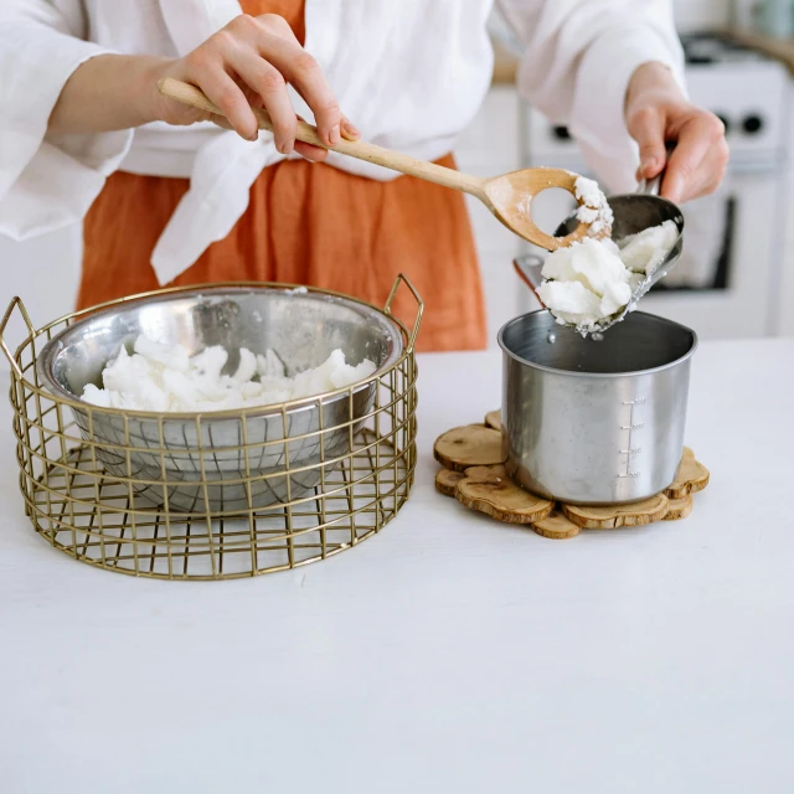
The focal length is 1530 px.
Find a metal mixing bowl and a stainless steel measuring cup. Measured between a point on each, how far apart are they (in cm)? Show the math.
Metal mixing bowl: at (226, 438), depth ≈ 88.1 cm
Stainless steel measuring cup: at (596, 407), depth ≈ 89.3 cm
Offset in the image plane ≈ 21.5 cm
Depth offset = 89.3 − 88.1 = 1.2 cm
Total distance = √(offset in the image plane² + depth offset²) = √(21.5² + 1.2²) = 21.5 cm
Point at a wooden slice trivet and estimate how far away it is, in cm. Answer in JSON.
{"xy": [539, 512], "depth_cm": 92.4}
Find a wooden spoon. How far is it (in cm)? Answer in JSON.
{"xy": [485, 190], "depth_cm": 98.6}
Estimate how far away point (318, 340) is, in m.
1.035
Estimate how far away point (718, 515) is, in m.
0.942
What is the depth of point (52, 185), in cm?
115.5
